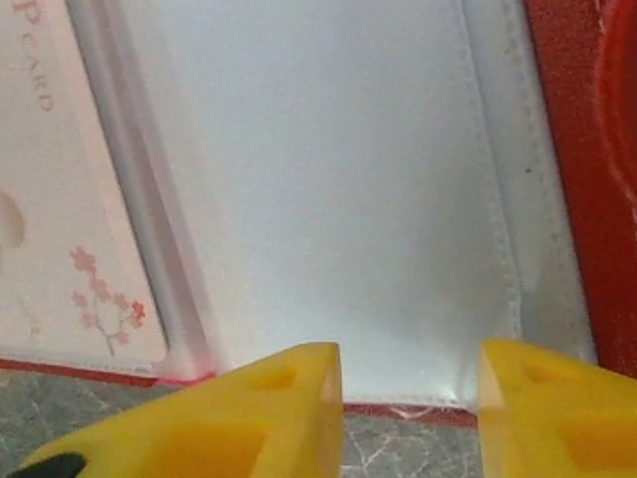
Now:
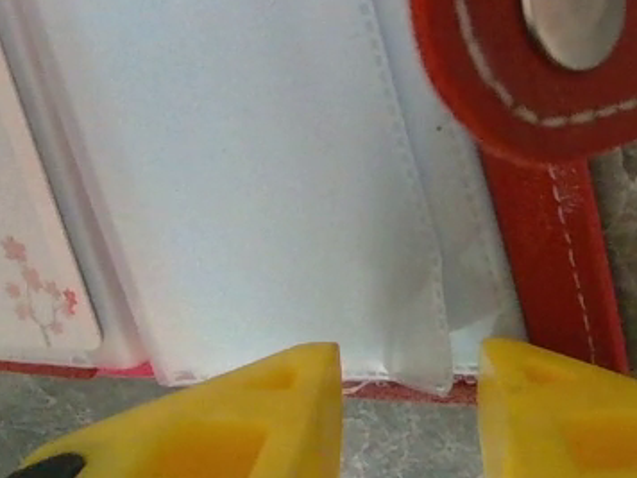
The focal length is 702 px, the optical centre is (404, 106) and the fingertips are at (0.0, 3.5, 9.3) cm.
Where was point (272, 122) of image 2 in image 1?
[358, 153]
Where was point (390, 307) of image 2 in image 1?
[466, 337]
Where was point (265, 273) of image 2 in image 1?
[340, 296]
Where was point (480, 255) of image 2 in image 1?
[559, 292]
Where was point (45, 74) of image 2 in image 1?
[130, 94]
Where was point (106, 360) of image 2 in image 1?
[169, 371]
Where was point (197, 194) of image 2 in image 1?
[276, 217]
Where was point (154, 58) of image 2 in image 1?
[241, 85]
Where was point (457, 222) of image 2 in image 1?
[538, 261]
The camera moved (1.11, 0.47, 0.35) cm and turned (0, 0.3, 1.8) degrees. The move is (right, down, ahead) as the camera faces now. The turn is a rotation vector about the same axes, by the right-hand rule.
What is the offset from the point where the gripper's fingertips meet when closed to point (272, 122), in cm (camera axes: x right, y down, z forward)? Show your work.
Same point in image 1: (358, 153)
Lens distortion: small
With the camera's turn undone = (358, 153) rotated by (0, -0.3, -1.8) degrees = (356, 154)
Parallax in x = 356 - 272 = 84 px
Pixels from centre = 356 - 404 = -48 px
Depth = (focal length × move right - pixels from centre × move ahead) / parallax = (702 × 1.11 - (-48) × 0.35) / 84 = (779.22 - (-16.8)) / 84 = 796.02 / 84 = 9.5 cm
Right of the camera = (x - centre x) × depth / focal length = (272 - 404) × 9.5 / 702 = -1.8 cm
Down from the camera = (y - centre y) × depth / focal length = (122 - 106) × 9.5 / 702 = 0.2 cm
From the fingertips = (right, down, depth) - fingertips = (-1.8, 0.2, 9.5) - (0.0, 3.5, 9.3) = (-1.8, -3.3, 0.2) cm
Is that point where the fingertips would close? no
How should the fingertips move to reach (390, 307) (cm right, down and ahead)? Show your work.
Same point in image 1: (466, 337)
Lens distortion: small
With the camera's turn undone = (466, 337) rotated by (0, -0.3, -1.8) degrees = (470, 335)
Parallax in x = 470 - 390 = 80 px
Pixels from centre = 470 - 404 = 66 px
Depth = (focal length × move right - pixels from centre × move ahead) / parallax = (702 × 1.11 - 66 × 0.35) / 80 = (779.22 - 23.1) / 80 = 756.12 / 80 = 9.5 cm
Right of the camera = (x - centre x) × depth / focal length = (390 - 404) × 9.5 / 702 = -0.2 cm
Down from the camera = (y - centre y) × depth / focal length = (307 - 106) × 9.5 / 702 = 2.7 cm
From the fingertips = (right, down, depth) - fingertips = (-0.2, 2.7, 9.5) - (0.0, 3.5, 9.3) = (-0.2, -0.8, 0.2) cm
Is that point where the fingertips would close? yes
